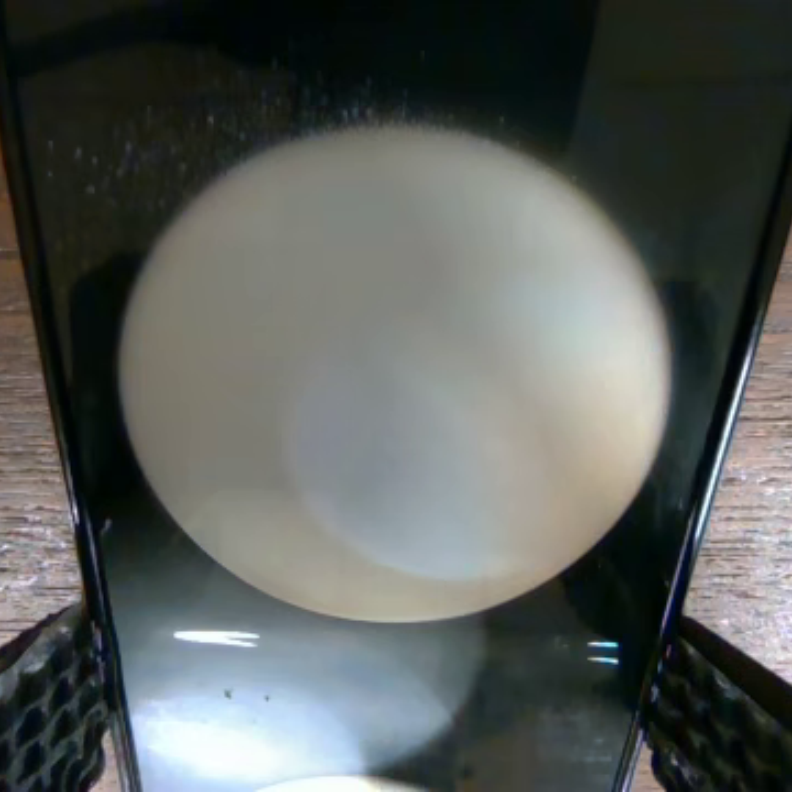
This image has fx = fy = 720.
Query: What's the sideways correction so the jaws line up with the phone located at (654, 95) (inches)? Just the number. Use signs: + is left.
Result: -1.0
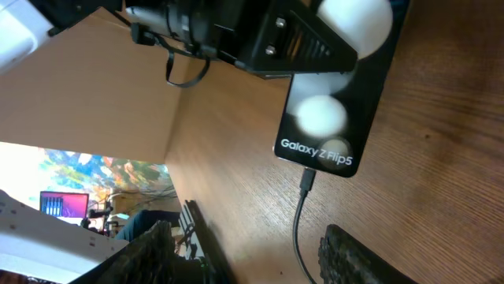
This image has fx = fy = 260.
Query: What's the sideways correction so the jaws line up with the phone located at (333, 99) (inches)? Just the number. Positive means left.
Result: -2.6
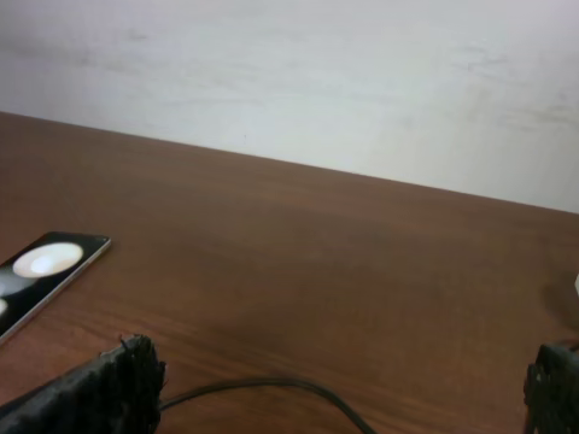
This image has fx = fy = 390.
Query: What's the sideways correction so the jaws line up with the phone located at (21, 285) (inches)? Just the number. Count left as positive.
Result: 11.6
